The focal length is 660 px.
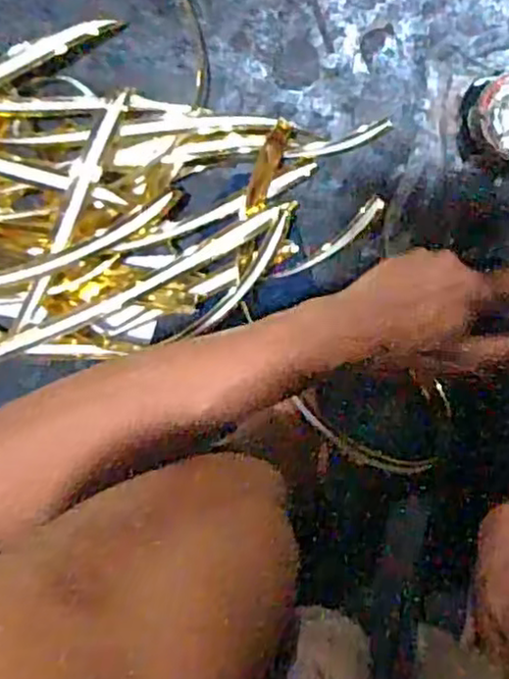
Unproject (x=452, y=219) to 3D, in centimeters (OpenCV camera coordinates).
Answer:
(15.7, -9.6, 50.1)

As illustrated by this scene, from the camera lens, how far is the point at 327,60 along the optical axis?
48.0cm

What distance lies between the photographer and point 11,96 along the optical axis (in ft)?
1.683

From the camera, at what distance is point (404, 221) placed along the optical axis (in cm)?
51.1

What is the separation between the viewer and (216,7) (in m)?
0.475

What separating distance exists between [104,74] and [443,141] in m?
0.266

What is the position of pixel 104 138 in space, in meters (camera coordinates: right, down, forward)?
(-0.104, -0.144, 0.472)

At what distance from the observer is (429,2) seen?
452 millimetres

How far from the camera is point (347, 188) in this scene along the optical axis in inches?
20.12

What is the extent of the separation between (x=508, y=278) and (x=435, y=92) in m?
0.163

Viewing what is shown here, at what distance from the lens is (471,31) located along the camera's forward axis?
45.5cm

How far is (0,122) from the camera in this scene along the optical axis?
53.6 cm

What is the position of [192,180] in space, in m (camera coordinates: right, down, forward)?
(-0.047, -0.126, 0.515)

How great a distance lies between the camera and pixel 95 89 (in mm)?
509

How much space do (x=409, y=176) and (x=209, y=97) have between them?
6.61 inches
